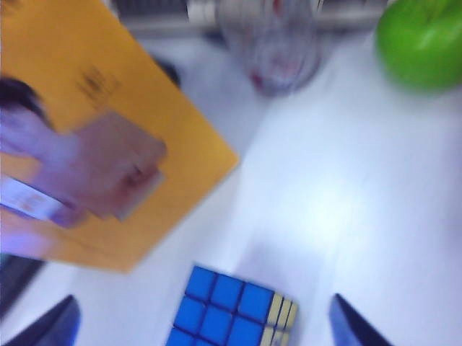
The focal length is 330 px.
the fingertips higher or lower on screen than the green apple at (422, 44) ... lower
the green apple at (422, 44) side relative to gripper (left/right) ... right
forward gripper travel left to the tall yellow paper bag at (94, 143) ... 12 centimetres
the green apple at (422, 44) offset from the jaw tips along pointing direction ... 18 centimetres
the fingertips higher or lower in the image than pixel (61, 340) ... higher
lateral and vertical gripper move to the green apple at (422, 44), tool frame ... right 13 centimetres / up 4 centimetres
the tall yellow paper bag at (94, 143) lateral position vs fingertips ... left 8 centimetres
